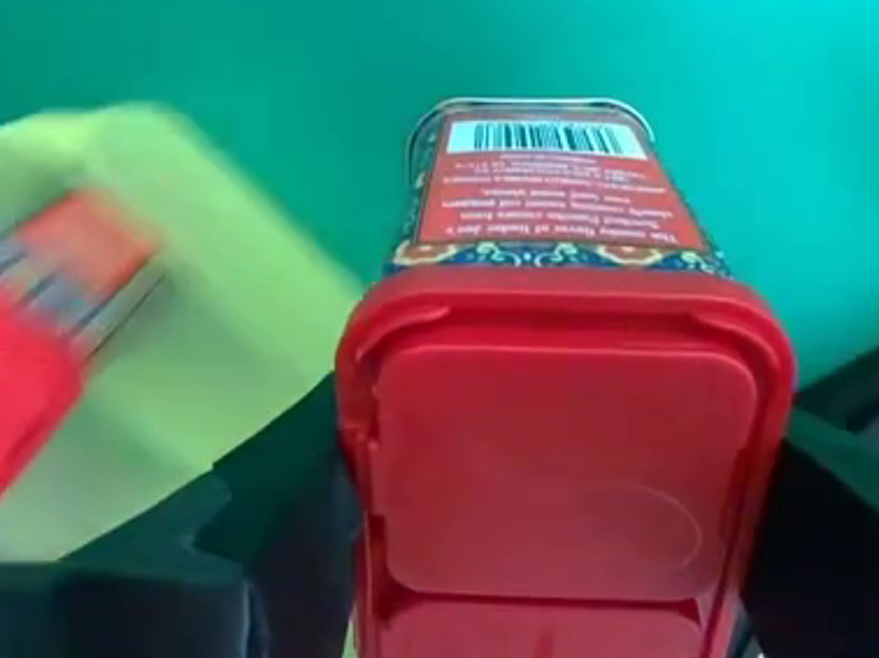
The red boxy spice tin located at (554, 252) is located 35 mm from the end effector's fingertips.
